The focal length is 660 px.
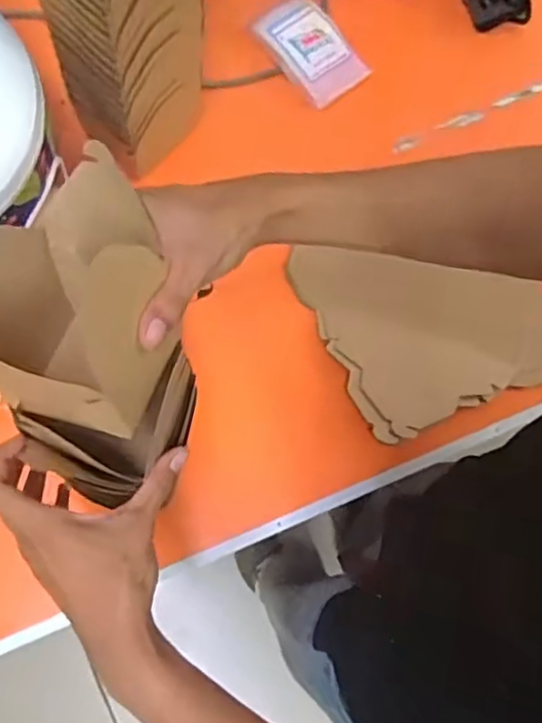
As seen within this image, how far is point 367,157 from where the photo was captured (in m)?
0.827

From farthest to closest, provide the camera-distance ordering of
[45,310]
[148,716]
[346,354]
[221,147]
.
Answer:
[221,147]
[346,354]
[45,310]
[148,716]

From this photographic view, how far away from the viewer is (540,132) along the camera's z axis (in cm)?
84.6

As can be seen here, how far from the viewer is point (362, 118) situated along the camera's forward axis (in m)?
0.813

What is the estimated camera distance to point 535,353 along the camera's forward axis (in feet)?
2.451

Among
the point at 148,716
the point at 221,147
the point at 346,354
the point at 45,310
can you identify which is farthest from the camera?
the point at 221,147

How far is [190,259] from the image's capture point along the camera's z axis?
1.397 ft

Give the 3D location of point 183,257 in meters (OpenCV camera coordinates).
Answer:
(-0.057, -0.066, 0.426)

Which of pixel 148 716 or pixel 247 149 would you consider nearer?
pixel 148 716

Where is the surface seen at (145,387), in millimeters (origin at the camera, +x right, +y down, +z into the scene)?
(-80, 17, 410)

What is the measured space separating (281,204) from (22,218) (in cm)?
24.5

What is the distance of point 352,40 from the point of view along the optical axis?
2.655ft

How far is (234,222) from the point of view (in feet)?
1.458

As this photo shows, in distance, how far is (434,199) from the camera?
1.482 ft

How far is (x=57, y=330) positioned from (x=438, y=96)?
1.916 ft

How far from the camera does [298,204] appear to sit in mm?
454

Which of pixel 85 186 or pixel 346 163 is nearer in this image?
pixel 85 186

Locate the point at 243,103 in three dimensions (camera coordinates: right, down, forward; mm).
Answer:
(-35, -295, 787)

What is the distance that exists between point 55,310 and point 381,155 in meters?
0.514

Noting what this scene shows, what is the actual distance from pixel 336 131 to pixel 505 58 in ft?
0.722

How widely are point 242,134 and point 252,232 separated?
39.1 cm

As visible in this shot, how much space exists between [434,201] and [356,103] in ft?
1.339

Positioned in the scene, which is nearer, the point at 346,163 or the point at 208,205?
the point at 208,205
